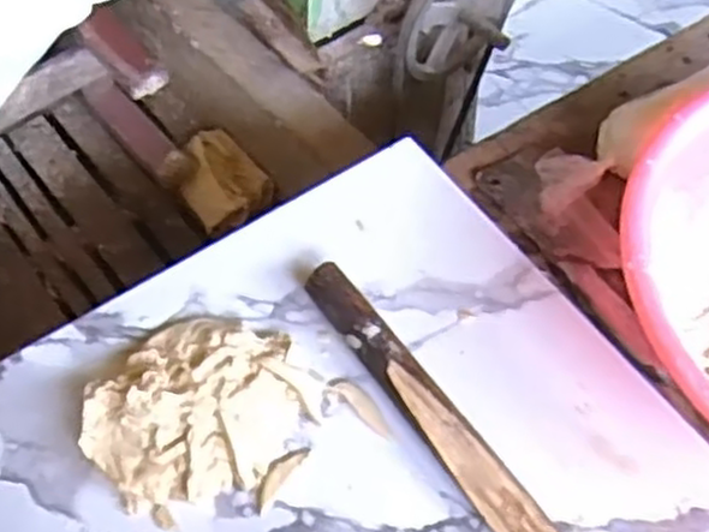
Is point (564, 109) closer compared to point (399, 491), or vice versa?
point (399, 491)

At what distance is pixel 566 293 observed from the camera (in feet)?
2.516

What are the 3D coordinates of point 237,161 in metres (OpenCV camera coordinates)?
(-0.167, -0.149, 1.255)

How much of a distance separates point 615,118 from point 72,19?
2.268ft

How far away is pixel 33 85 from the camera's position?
1.190 m

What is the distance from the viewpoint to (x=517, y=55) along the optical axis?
2.108 metres

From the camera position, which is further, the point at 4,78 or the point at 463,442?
the point at 4,78

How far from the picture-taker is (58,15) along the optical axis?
1108 mm

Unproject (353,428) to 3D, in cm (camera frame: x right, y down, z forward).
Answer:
(-0.1, 12.6, 68.9)

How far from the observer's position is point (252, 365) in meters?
0.685

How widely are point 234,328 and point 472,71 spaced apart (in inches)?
30.89

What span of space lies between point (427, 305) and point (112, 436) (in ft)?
0.915

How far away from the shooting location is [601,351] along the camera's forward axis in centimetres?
72.9

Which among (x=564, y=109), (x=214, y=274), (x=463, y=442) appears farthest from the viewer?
(x=564, y=109)

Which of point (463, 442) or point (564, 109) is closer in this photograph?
point (463, 442)

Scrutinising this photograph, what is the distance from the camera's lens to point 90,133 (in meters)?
1.326

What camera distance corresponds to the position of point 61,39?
1144mm

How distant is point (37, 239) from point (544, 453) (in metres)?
0.816

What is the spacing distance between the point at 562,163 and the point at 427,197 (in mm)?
130

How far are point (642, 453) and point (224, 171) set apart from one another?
2.407ft

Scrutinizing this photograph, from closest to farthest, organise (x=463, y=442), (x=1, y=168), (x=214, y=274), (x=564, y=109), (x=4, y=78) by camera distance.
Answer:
(x=463, y=442) → (x=214, y=274) → (x=564, y=109) → (x=4, y=78) → (x=1, y=168)

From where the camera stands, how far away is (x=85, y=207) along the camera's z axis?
1.257m

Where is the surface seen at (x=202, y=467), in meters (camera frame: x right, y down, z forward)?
(-0.111, 0.148, 0.641)
